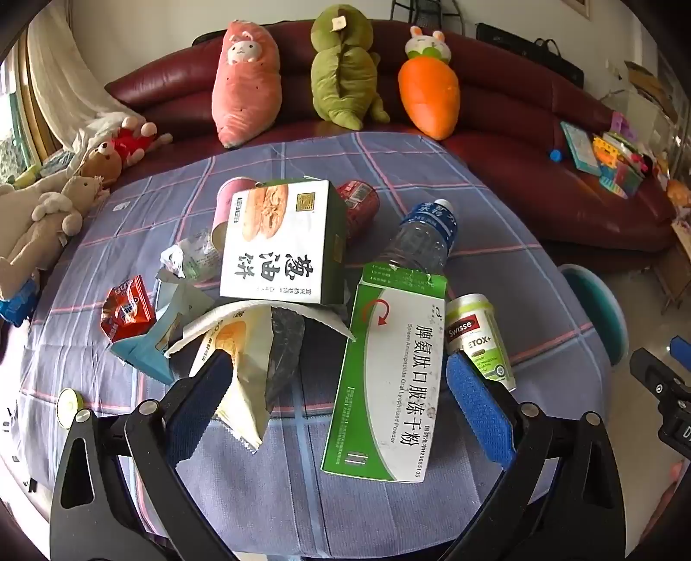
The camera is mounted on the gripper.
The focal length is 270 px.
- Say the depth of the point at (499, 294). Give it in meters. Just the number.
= 0.271
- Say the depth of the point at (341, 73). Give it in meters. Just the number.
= 0.643
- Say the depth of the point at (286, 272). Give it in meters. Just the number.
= 0.199
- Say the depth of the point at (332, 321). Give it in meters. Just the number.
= 0.178
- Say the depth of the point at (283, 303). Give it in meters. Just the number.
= 0.178
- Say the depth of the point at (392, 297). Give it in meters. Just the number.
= 0.201
